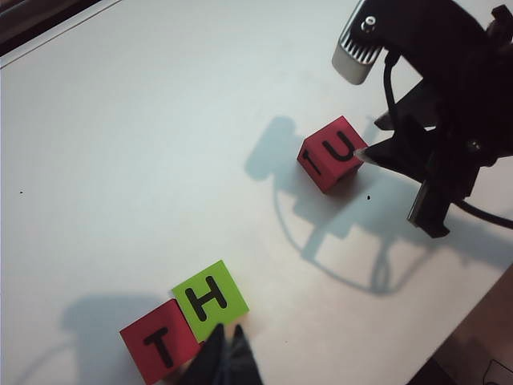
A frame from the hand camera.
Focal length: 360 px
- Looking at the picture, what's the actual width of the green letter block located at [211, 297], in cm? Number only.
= 5.1
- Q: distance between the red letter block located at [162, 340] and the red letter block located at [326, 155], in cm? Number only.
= 22.8
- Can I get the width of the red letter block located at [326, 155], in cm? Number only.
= 6.7
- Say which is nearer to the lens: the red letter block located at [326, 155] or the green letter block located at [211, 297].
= green letter block
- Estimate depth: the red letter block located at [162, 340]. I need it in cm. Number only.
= 30.6
